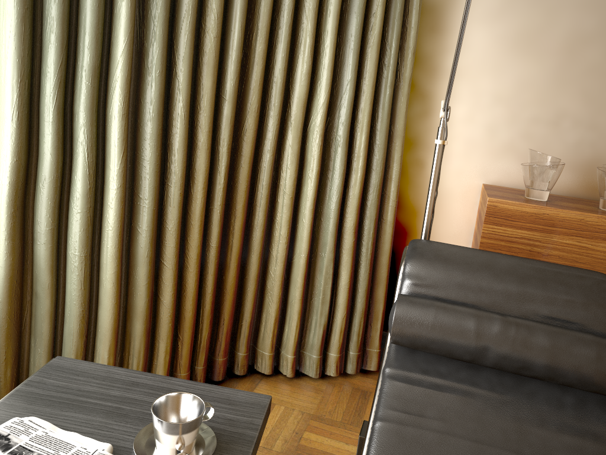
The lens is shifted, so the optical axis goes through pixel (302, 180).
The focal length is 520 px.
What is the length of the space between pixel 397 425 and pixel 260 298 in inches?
41.4

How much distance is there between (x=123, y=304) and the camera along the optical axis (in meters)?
1.81

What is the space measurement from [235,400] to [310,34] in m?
1.32

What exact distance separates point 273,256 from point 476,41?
1.29 metres

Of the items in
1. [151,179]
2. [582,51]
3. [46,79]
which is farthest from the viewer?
[582,51]

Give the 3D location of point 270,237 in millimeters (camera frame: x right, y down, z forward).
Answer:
(-131, 231, 2128)

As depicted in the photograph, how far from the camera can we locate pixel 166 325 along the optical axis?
6.08 ft

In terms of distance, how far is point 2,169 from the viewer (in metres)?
1.55

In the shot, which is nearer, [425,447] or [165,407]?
[165,407]

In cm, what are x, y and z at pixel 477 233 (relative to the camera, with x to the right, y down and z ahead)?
(72, 22, 215)

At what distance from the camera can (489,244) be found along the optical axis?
1967mm

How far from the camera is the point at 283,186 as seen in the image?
207 centimetres

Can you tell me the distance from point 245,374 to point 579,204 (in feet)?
5.00

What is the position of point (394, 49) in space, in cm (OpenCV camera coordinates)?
(37, -53, 212)

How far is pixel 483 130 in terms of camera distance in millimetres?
2340

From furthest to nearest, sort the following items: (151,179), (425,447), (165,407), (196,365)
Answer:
1. (196,365)
2. (151,179)
3. (425,447)
4. (165,407)

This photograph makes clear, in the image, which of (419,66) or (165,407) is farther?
(419,66)

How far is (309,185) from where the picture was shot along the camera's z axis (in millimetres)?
2082

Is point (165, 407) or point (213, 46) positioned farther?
point (213, 46)

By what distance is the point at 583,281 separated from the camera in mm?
1409

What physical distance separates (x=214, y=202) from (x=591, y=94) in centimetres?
163

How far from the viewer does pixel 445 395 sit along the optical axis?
4.21 ft

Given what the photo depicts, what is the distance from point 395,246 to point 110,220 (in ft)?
4.47
